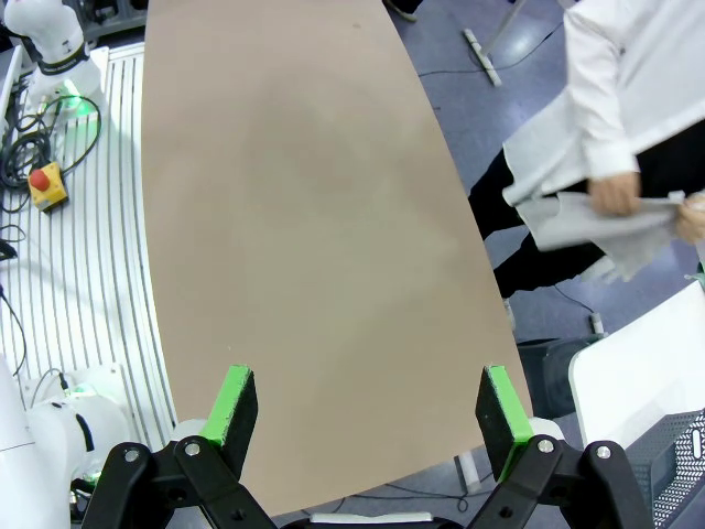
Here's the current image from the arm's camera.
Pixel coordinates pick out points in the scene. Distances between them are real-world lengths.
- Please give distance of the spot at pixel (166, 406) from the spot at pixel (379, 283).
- about 45.0 cm
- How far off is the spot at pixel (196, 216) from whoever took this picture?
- about 62.5 cm
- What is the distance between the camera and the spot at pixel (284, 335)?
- about 61.0 cm
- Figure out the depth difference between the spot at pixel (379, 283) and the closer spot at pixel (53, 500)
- about 37.9 cm
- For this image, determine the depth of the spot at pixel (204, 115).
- about 67.7 cm
